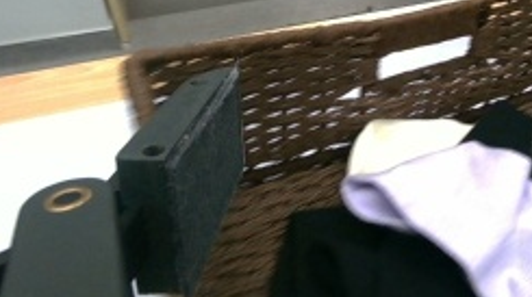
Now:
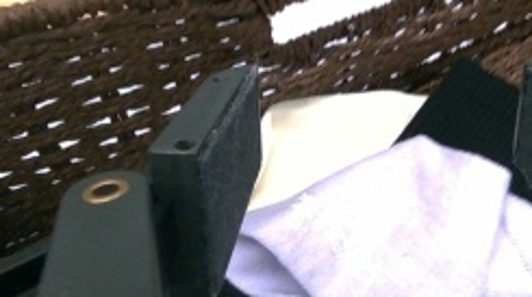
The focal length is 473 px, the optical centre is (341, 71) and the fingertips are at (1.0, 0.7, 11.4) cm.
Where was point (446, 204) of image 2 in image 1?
[489, 177]
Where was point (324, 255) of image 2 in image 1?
[413, 197]
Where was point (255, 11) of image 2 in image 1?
[371, 55]
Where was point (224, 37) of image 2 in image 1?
[352, 69]
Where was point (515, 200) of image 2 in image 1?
out of view
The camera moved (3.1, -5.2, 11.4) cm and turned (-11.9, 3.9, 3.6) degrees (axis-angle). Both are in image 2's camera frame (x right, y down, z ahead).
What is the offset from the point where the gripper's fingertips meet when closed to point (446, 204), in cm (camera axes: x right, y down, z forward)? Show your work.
Match in image 1: (489, 177)
Lens distortion: small
Corrected for the turn = (489, 177) rotated by (11.9, -3.9, -3.6) degrees = (454, 68)
Disparity in y = 68 − 204 = -136 px
Pixels from centre = 68 − 71 = -3 px
Depth = (focal length × move down − pixels from centre × move ahead) ÷ disparity = (473 × (-5.2) − (-3) × 11.4) ÷ (-136) = (-2459.6 − (-34.2)) ÷ (-136) = -2425.4 ÷ (-136) = 17.8 cm
Right of the camera = (x − centre x) × depth ÷ focal length = (446 − 341) × 17.8 ÷ 473 = 4.0 cm
Down from the camera = (y − centre y) × depth ÷ focal length = (204 − 71) × 17.8 ÷ 473 = 5.0 cm
Offset = (right, down, depth) − fingertips = (4.0, 5.0, 17.8) − (1.0, 0.7, 11.4) = (3.0, 4.3, 6.4) cm
Between the fingers? no
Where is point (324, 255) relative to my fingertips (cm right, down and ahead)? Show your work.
Match in image 1: (413, 197)
Lens distortion: small
Corrected for the turn = (413, 197) rotated by (11.9, -3.9, -3.6) degrees = (383, 92)
Disparity in y = 92 − 255 = -163 px
Pixels from centre = 92 − 71 = 21 px
Depth = (focal length × move down − pixels from centre × move ahead) ÷ disparity = (473 × (-5.2) − 21 × 11.4) ÷ (-163) = (-2459.6 − 239.4) ÷ (-163) = -2699 ÷ (-163) = 16.6 cm
Right of the camera = (x − centre x) × depth ÷ focal length = (324 − 341) × 16.6 ÷ 473 = -0.6 cm
Down from the camera = (y − centre y) × depth ÷ focal length = (255 − 71) × 16.6 ÷ 473 = 6.5 cm
Offset = (right, down, depth) − fingertips = (-0.6, 6.5, 16.6) − (1.0, 0.7, 11.4) = (-1.6, 5.8, 5.2) cm
Between the fingers? no
